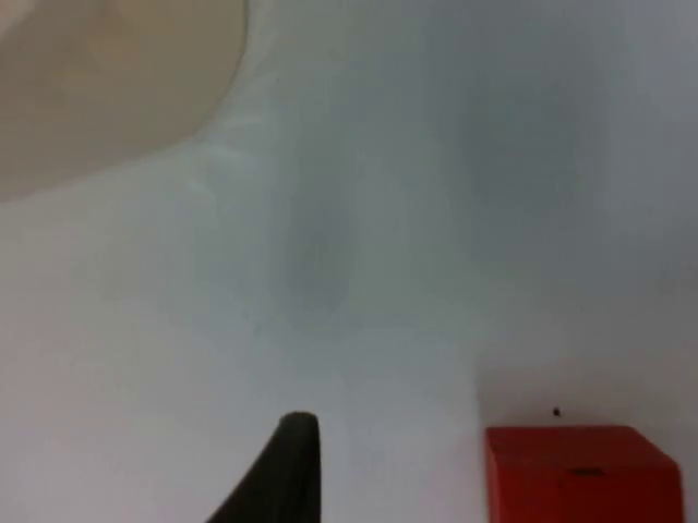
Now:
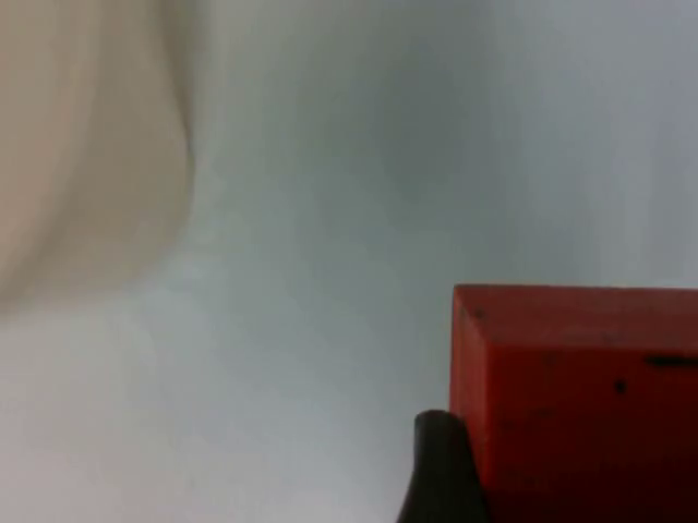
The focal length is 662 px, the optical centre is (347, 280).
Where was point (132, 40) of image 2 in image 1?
out of view
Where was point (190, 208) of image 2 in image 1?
[239, 59]
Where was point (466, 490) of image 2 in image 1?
on the gripper
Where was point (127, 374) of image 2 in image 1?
[187, 240]
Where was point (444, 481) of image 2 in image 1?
on the gripper
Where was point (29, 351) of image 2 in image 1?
[90, 222]
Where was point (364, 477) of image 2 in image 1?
[439, 335]
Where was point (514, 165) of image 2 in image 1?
out of view
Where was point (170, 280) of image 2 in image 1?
[224, 138]
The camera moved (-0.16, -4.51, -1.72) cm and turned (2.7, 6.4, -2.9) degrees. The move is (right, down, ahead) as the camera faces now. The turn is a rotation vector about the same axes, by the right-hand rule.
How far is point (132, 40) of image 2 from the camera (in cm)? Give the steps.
Match in image 1: out of view, so can't triangulate
Depth ≈ 26.3 cm
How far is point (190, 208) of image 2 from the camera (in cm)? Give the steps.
Match in image 1: (239, 59)
Lens distortion: small
With the camera's turn undone = (239, 59) rotated by (-2.7, -6.4, 2.9) degrees = (174, 81)
Shift in y = 81 - 208 = -127 px
Pixels from centre = 81 - 280 = -199 px
Depth = (focal length × move down - pixels from centre × move ahead) / shift = (662 × (-4.51) - (-199) × (-1.72)) / (-127) = (-2985.62 - 342.28) / (-127) = -3327.9 / (-127) = 26.2 cm
